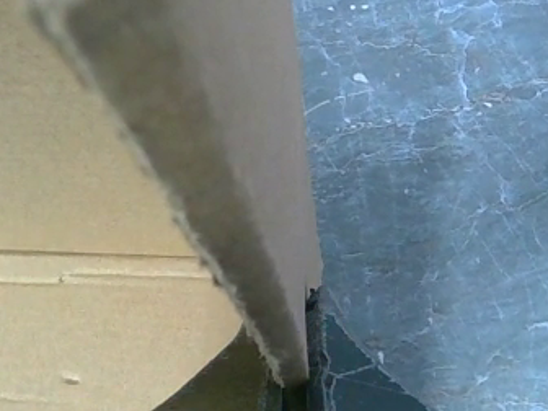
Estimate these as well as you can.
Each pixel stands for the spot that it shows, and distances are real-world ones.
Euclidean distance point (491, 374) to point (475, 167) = 0.112 m
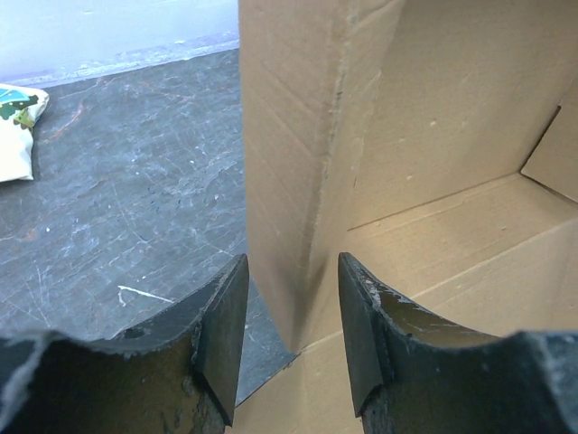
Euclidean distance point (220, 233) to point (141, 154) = 0.172 m
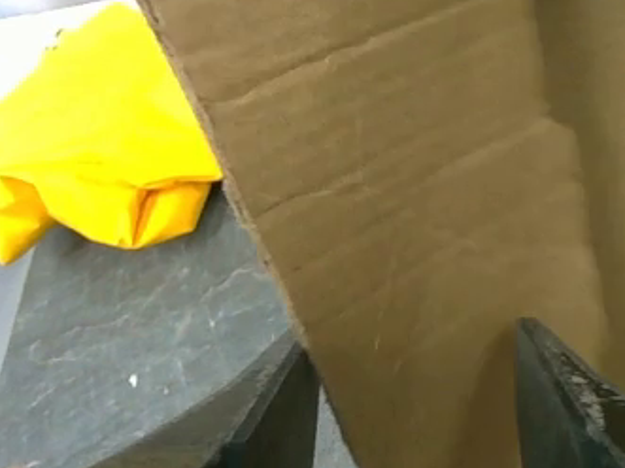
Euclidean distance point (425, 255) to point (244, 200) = 0.038 m
